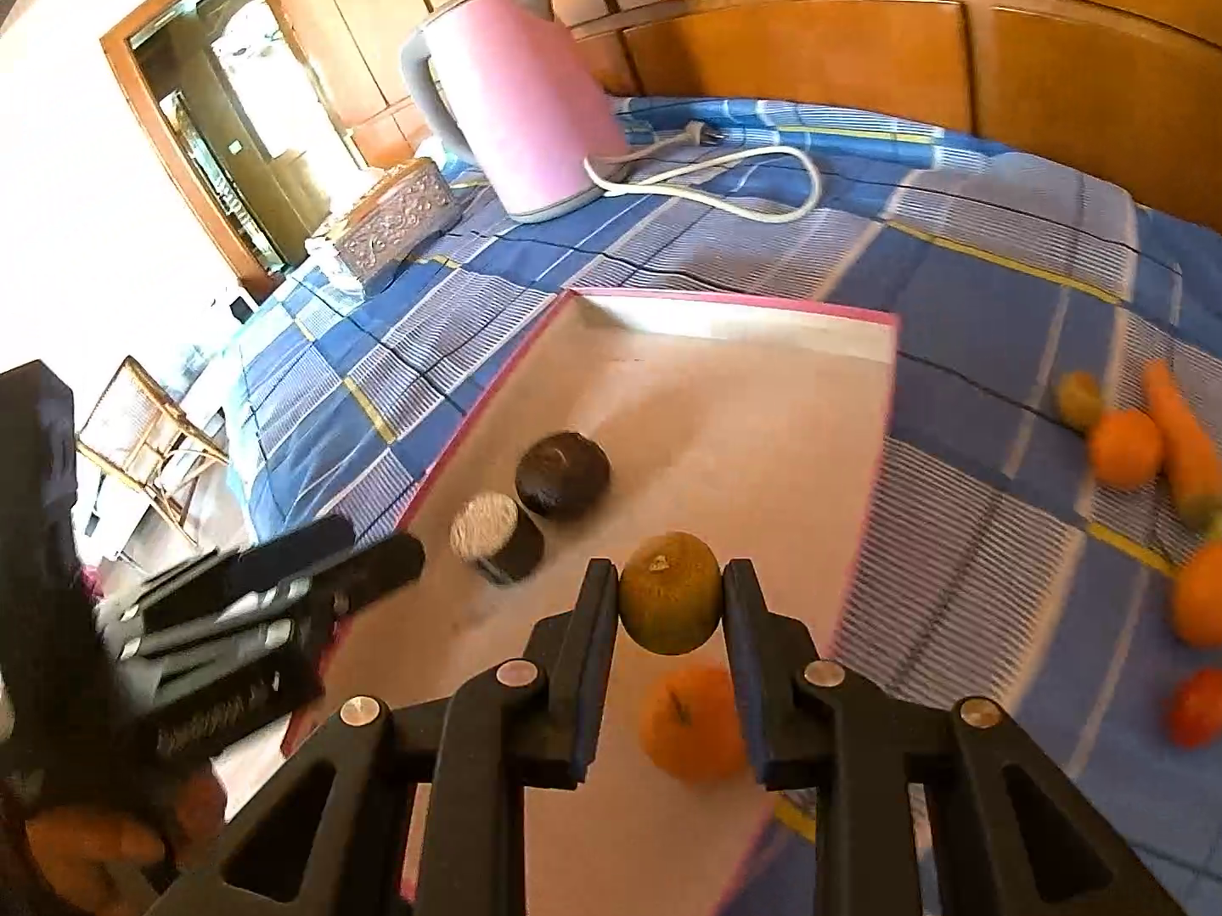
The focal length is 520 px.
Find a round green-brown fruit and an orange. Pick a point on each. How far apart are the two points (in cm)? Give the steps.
Round green-brown fruit: pixel (669, 594), depth ≈ 10.9 cm
Orange: pixel (693, 726), depth ≈ 13.2 cm
Gap in the image plane ≈ 4.9 cm
Depth gap = 13.2 - 10.9 = 2.3 cm
Total distance = √(gap in the image plane² + depth gap²) = √(4.9² + 2.3²) = 5.4 cm
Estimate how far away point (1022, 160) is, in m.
0.301
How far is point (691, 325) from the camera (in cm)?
27.8
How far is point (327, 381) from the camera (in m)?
0.414
